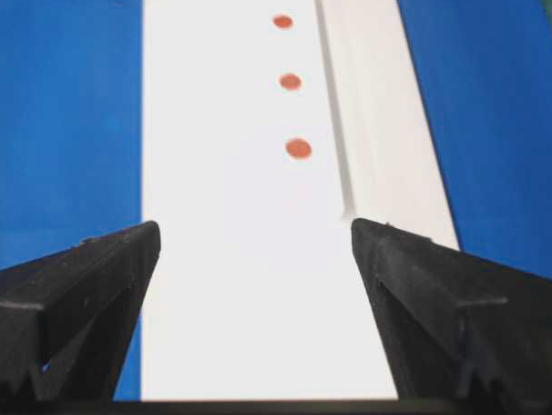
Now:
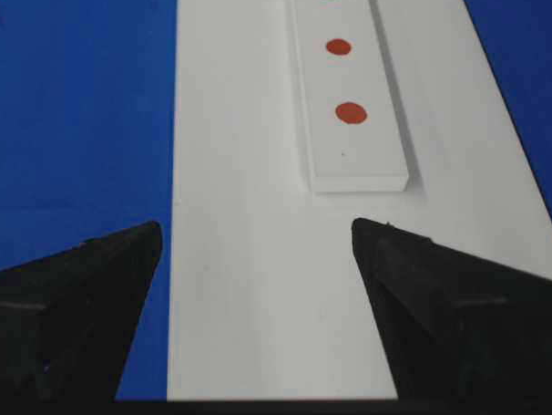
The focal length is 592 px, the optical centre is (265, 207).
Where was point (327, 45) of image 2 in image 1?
[280, 79]
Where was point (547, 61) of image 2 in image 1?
[467, 98]
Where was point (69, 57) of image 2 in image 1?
[41, 71]
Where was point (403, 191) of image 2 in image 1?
[338, 220]
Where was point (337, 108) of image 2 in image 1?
[287, 144]
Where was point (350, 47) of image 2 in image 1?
[300, 83]
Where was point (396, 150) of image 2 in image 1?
[335, 186]
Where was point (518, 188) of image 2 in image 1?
[432, 219]
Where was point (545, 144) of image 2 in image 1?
[457, 178]
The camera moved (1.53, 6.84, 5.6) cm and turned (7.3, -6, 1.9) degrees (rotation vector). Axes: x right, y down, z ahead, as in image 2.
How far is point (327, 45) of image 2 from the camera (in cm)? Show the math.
Match in image 1: (280, 79)
Lens distortion: small
Corrected for the turn = (280, 79) rotated by (-7.3, 6, -1.9) degrees = (339, 154)
Parallax in y = 154 − 45 = 109 px
Pixels from centre = 154 − 207 = -53 px
Depth = (focal length × move down − pixels from centre × move ahead) / parallax = (592 × 6.84 − (-53) × 5.6) / 109 = (4049.28 − (-296.8)) / 109 = 4346.08 / 109 = 39.9 cm
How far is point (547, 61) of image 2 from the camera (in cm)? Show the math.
Match in image 1: (467, 98)
Lens distortion: small
Corrected for the turn = (467, 98) rotated by (-7.3, 6, -1.9) degrees = (532, 164)
Parallax in y = 164 − 61 = 103 px
Pixels from centre = 164 − 207 = -43 px
Depth = (focal length × move down − pixels from centre × move ahead) / parallax = (592 × 6.84 − (-43) × 5.6) / 103 = (4049.28 − (-240.8)) / 103 = 4290.08 / 103 = 41.7 cm
